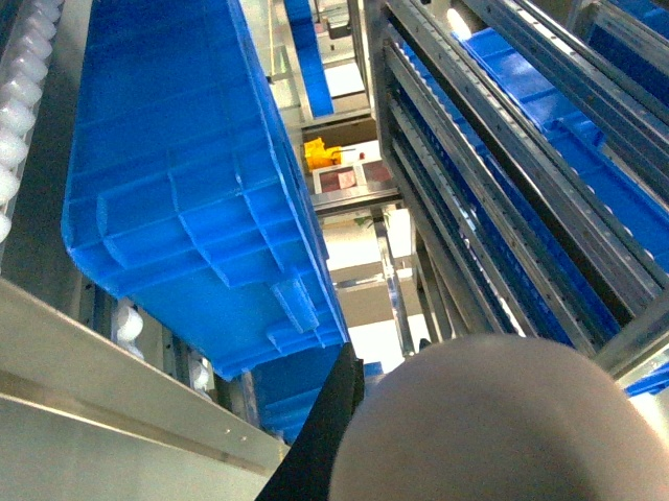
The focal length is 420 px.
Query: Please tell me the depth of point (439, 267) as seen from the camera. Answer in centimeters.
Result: 113.4 cm
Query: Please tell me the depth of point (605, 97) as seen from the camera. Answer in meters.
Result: 0.421 m
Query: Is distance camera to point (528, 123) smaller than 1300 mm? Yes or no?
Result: yes
